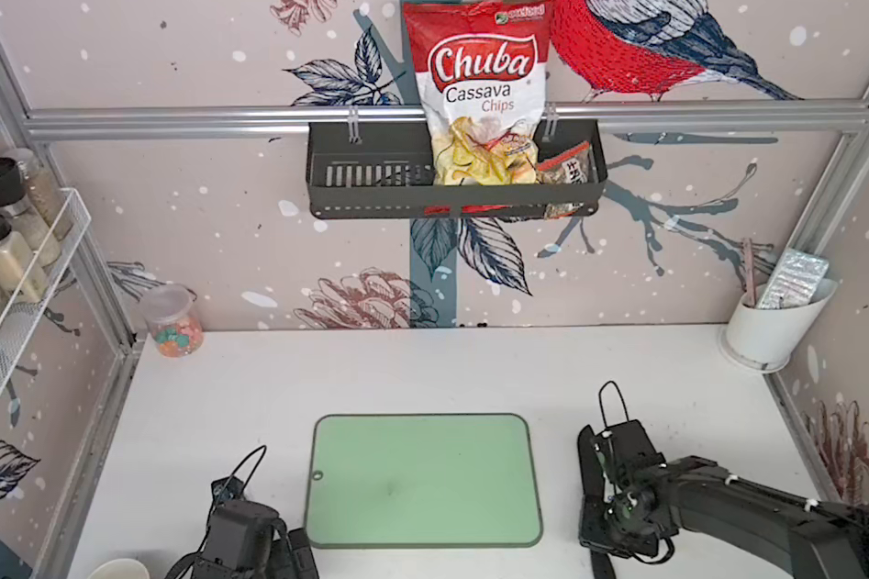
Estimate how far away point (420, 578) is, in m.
0.92
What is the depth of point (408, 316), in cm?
125.7
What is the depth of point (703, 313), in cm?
121.8
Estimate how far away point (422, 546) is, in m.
0.94
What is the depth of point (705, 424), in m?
1.11
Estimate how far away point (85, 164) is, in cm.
102.0
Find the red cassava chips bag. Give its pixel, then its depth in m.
(481, 65), 0.805 m
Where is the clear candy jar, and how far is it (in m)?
(175, 327), 1.189 m
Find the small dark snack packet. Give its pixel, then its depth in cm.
(573, 167), 87.0 cm
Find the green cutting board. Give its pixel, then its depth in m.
(375, 479), 1.010 m
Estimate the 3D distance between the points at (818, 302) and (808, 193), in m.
0.18
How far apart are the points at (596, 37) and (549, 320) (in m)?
0.50
